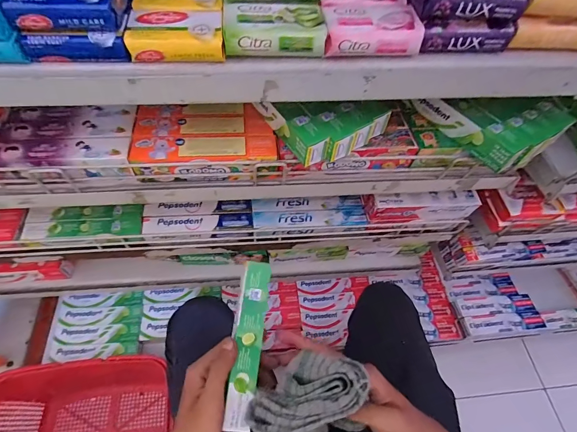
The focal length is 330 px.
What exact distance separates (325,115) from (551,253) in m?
0.615

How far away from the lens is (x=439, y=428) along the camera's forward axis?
327 millimetres

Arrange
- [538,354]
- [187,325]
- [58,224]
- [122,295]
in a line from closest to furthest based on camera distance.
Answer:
[58,224] → [187,325] → [122,295] → [538,354]

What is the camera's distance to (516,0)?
10.55 inches

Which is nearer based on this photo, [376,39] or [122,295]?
[376,39]

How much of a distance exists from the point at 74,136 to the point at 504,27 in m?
0.436

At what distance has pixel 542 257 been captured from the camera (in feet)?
2.195

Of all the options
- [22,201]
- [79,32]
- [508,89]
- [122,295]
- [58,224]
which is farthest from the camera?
[122,295]

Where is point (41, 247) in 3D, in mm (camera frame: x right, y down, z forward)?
(-372, 47, 480)

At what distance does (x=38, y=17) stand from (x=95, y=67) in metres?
0.044

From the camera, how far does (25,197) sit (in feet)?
1.223

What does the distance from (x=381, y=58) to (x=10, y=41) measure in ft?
0.957

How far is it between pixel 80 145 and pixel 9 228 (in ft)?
0.757

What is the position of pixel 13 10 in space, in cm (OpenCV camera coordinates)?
(-19.5, -14.5, 22.9)

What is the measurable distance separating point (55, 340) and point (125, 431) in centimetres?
30.0

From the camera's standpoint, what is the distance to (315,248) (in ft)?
2.094

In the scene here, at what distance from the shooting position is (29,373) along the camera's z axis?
758mm

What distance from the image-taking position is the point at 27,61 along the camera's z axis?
0.252 meters

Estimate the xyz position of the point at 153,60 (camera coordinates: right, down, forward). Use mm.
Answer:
(-109, -125, 264)

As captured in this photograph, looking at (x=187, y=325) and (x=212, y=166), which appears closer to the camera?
(x=212, y=166)

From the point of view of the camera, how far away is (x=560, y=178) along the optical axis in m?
0.441

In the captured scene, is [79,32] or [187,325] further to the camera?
[187,325]

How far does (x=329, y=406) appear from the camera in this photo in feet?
0.885
